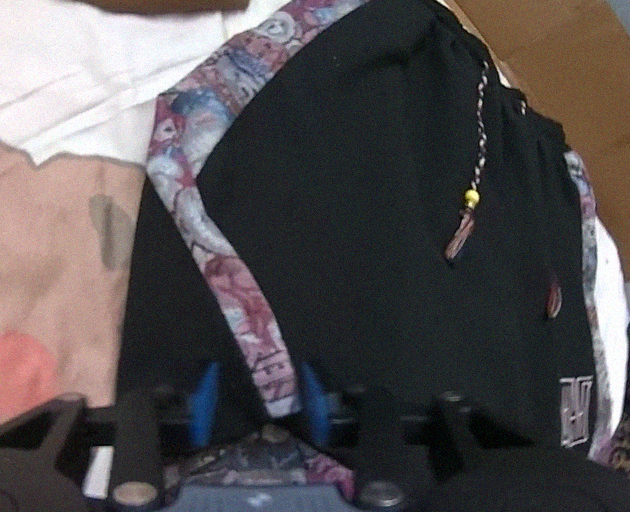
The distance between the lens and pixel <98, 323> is 5.7 inches.
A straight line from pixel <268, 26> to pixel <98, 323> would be 8.3 inches long.
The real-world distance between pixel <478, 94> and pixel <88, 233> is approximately 13.8 inches.
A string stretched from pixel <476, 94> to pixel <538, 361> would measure 10.0 inches.
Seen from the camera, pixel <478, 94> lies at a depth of 14.0 inches.
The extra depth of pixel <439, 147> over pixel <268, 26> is 3.3 inches.
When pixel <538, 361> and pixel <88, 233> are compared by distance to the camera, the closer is pixel <88, 233>.
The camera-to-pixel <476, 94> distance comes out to 13.9 inches.
